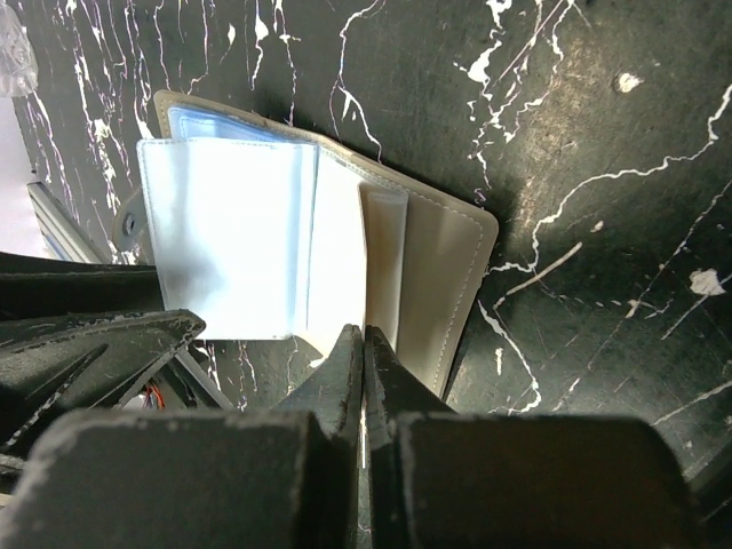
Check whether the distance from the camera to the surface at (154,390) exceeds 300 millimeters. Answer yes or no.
Yes.

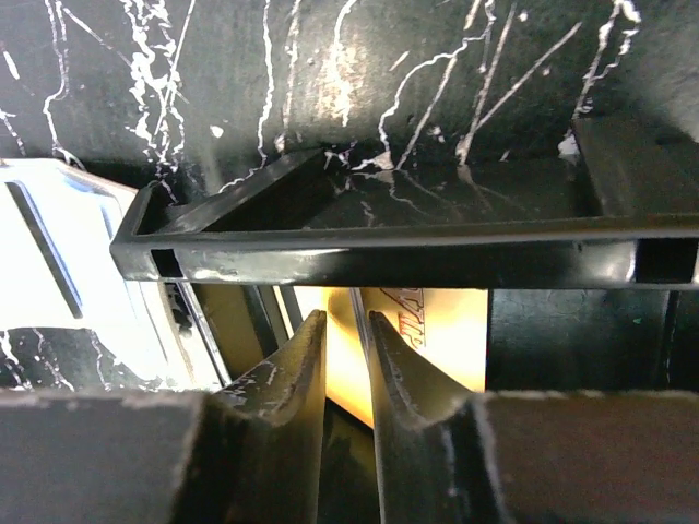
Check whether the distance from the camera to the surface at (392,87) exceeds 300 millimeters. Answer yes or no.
No.

